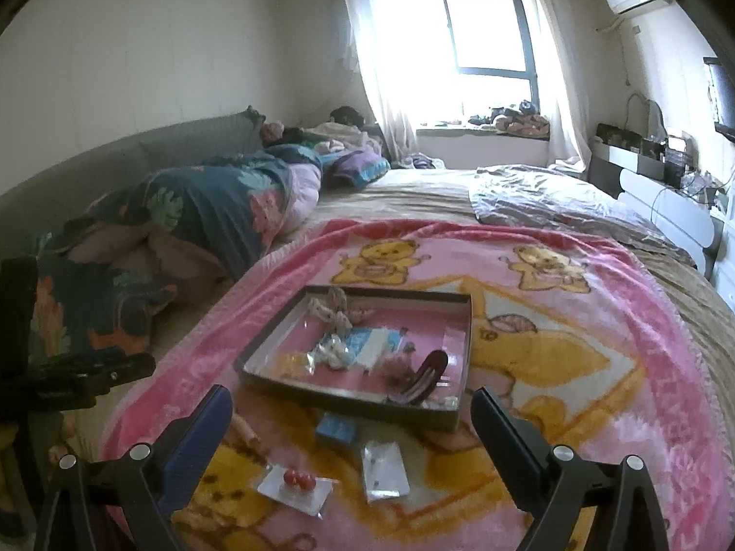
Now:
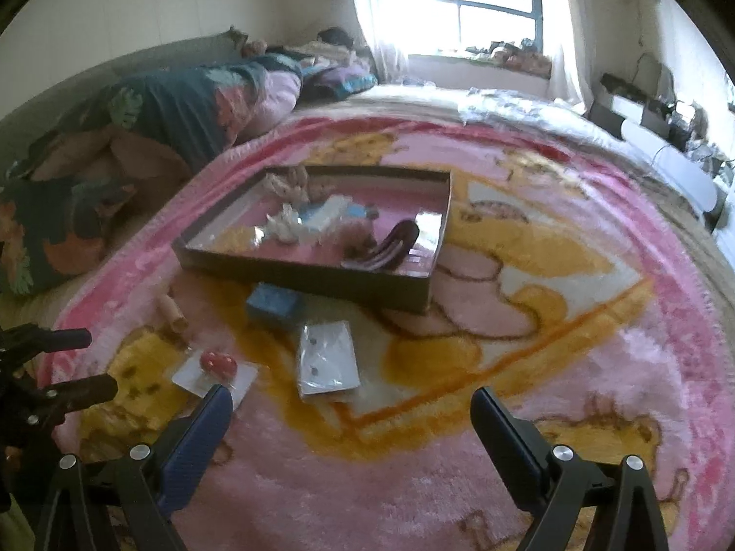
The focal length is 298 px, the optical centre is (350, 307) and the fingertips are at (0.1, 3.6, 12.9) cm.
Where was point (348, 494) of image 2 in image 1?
out of view
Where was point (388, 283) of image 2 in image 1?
[427, 414]
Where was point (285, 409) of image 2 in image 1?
[355, 511]
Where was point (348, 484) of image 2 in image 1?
out of view
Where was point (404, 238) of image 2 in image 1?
[436, 367]
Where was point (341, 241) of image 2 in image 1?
[385, 372]
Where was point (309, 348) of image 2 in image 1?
[370, 466]
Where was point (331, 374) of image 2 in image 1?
[388, 485]
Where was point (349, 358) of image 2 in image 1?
[401, 472]
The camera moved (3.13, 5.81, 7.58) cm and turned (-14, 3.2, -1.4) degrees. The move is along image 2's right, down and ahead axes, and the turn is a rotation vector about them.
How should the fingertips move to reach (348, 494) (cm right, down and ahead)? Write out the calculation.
Match in image 1: out of view, so can't triangulate
Depth ≈ 15.0 cm
Right of the camera ≈ -0.1 cm
Down from the camera ≈ 11.0 cm
From the fingertips = (right, down, depth) - fingertips = (-0.1, 11.0, 15.0) - (0.1, 3.6, 12.9) = (-0.2, 7.4, 2.1) cm
Is that point where the fingertips would close? no
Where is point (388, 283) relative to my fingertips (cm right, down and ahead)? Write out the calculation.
Match in image 1: (427, 414)
Lens distortion: too large to triangulate
Depth ≈ 23.2 cm
Right of the camera = (x - centre x) * depth / focal length = (388 - 350) * 23.2 / 298 = 3.0 cm
Down from the camera = (y - centre y) * depth / focal length = (283 - 307) * 23.2 / 298 = -1.9 cm
From the fingertips = (right, down, depth) - fingertips = (3.0, -1.9, 23.2) - (0.1, 3.6, 12.9) = (2.9, -5.5, 10.3) cm
Is that point where the fingertips would close? no
